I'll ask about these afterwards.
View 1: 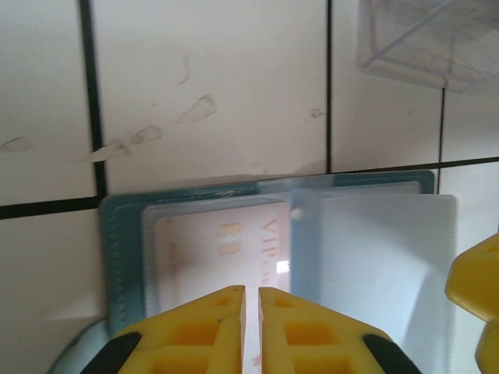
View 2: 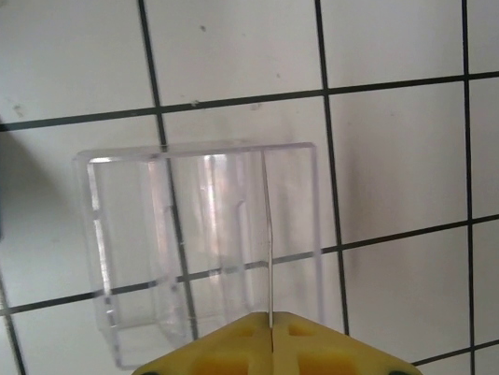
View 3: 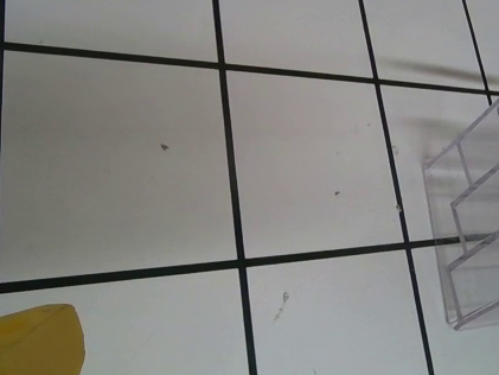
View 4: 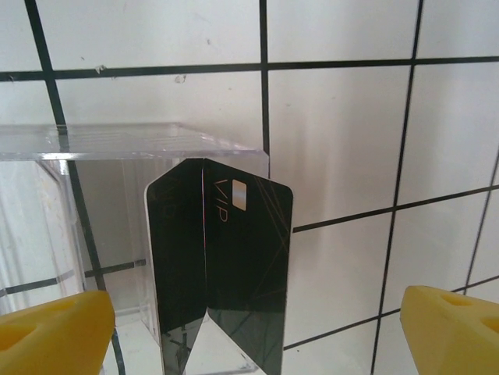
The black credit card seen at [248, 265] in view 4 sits 4.9 inches from the camera.
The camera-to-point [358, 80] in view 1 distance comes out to 6.0 inches.
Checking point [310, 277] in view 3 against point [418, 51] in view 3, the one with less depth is point [310, 277] in view 3.
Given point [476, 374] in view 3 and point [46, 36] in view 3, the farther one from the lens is point [476, 374] in view 3.
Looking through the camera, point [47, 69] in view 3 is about 8.2 inches away.
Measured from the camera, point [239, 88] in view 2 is 8.5 inches away.
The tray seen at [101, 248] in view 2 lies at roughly 8.4 inches from the camera.
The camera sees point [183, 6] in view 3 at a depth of 9.5 inches.
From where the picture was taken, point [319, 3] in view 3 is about 10.9 inches away.
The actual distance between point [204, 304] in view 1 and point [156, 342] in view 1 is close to 0.7 inches.
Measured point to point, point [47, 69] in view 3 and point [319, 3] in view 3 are 6.2 inches apart.
